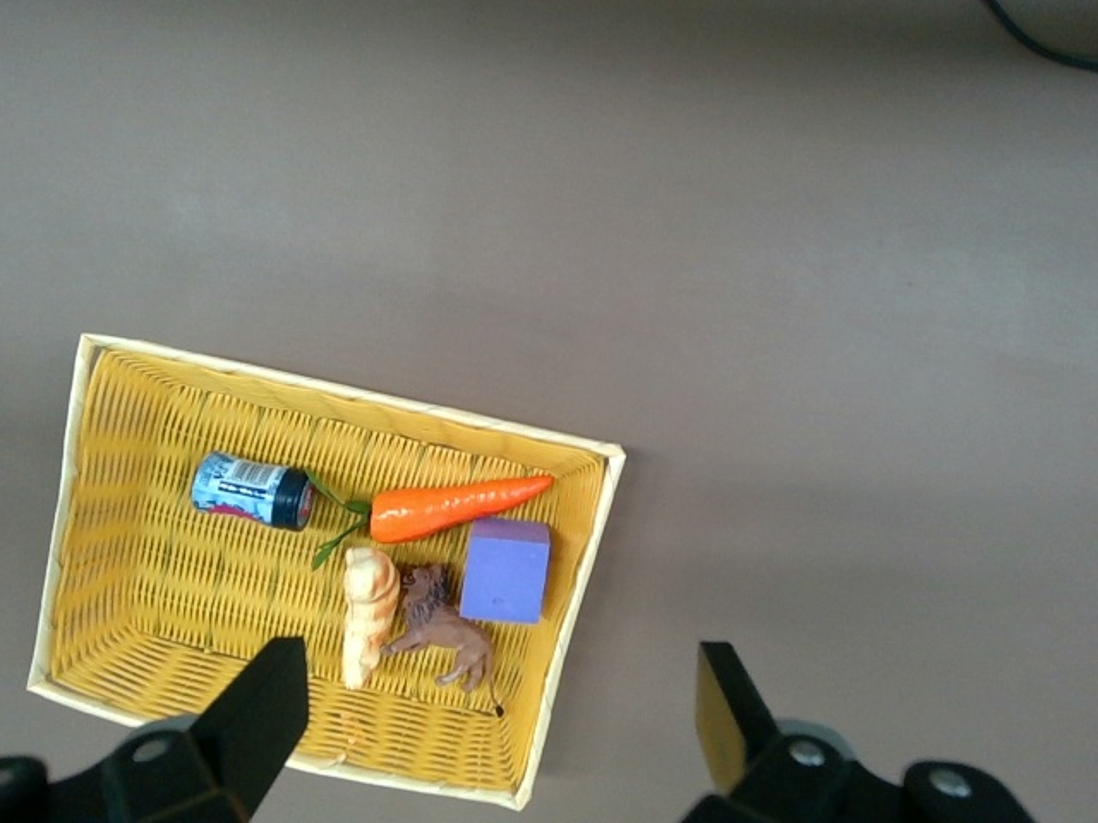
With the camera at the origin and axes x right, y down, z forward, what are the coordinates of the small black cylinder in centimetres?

(-22.1, 5.7, 49.0)

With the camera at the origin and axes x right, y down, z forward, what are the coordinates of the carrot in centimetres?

(-7.7, 6.9, 51.2)

